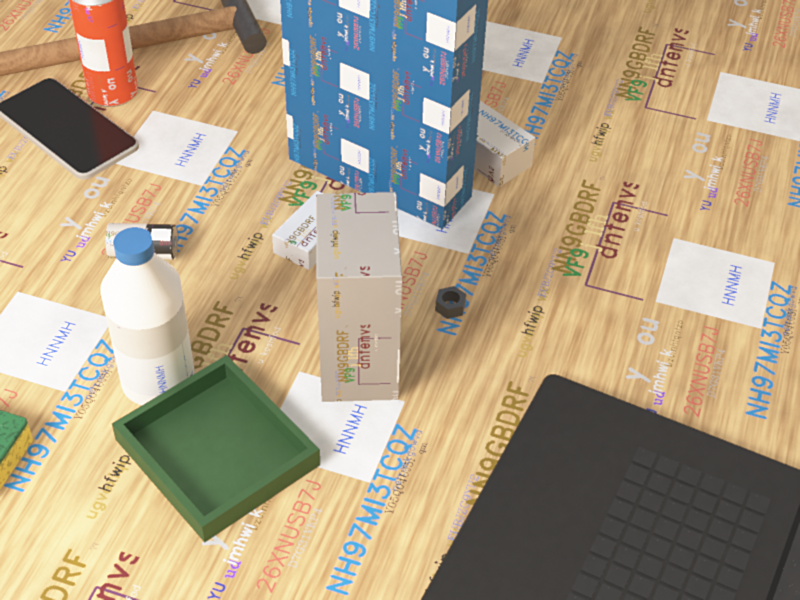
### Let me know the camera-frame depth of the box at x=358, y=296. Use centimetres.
I'd estimate 100.4cm.

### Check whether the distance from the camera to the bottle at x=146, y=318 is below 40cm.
no

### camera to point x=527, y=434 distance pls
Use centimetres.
The camera is 106.7cm from point x=527, y=434.

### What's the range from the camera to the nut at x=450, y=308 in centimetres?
It's roughly 115.8cm from the lens.

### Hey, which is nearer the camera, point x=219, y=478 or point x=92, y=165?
Point x=219, y=478, by the look of it.

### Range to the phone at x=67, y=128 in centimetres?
132.2cm or so.

